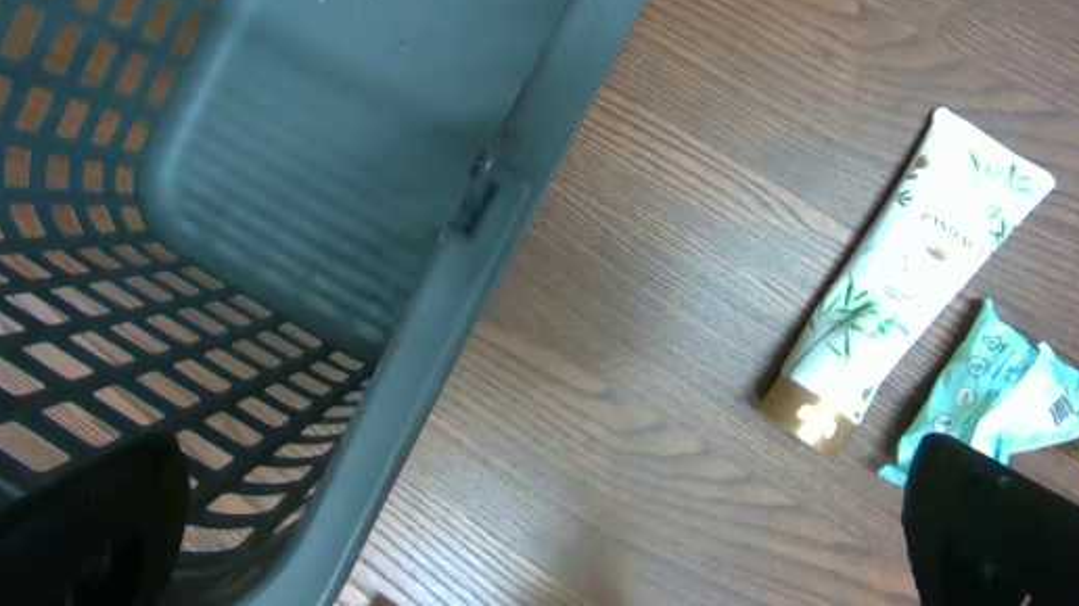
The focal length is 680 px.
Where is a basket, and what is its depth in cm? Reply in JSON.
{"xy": [237, 63], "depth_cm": 46.4}
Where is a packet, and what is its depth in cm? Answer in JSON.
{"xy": [1015, 400], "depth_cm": 36.6}
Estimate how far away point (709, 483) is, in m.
0.421
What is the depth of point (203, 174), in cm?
46.4
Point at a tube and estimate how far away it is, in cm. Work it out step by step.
Position in the image: (973, 189)
Edge pixels: (808, 444), (997, 143)
Size in pixels = sqrt((997 - 808)^2 + (444 - 143)^2) = 355 px
Physical size ≈ 21.3 cm
Depth = focal length * physical size / size in pixels = 680 * 21.3 / 355 = 40.8 cm
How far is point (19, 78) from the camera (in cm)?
33.5
